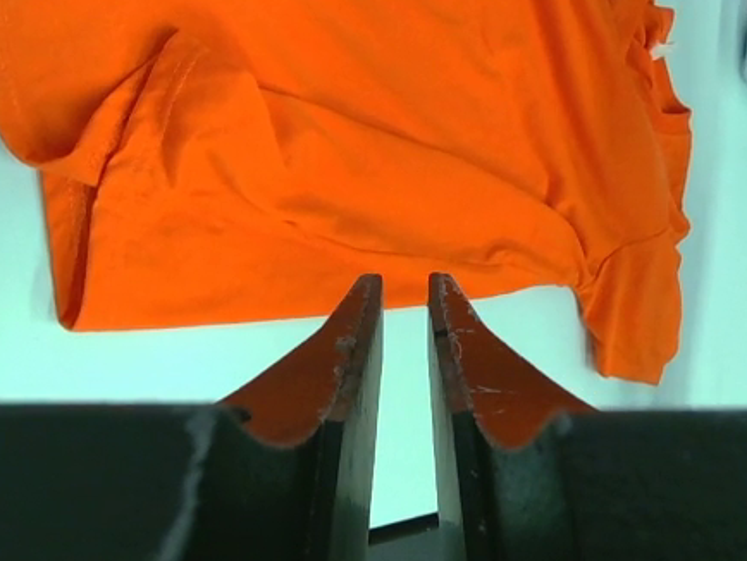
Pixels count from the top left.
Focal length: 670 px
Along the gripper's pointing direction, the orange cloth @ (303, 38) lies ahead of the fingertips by 225 mm.
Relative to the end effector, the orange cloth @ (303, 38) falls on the left.
